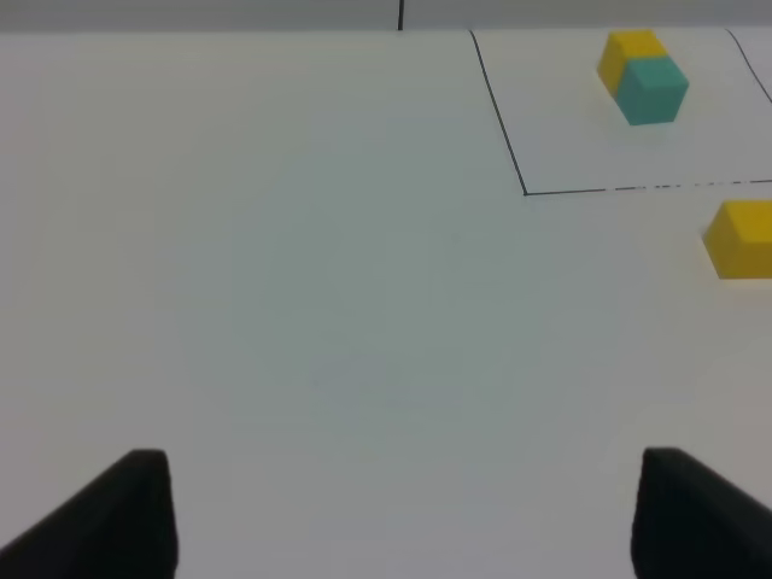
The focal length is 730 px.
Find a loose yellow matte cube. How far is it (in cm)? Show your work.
Location: (738, 239)
Endpoints: (737, 200), (737, 279)
Span in pixels = 279 - 200 = 79 px
Real span ≈ 5.4 cm
Distance = focal length · real span / span in pixels = 730 · 5.4 / 79 = 49.9 cm
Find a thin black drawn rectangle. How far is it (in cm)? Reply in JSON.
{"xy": [526, 193], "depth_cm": 56.3}
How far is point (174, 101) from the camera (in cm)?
61.7
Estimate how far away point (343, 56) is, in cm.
66.8
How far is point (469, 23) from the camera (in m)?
0.697
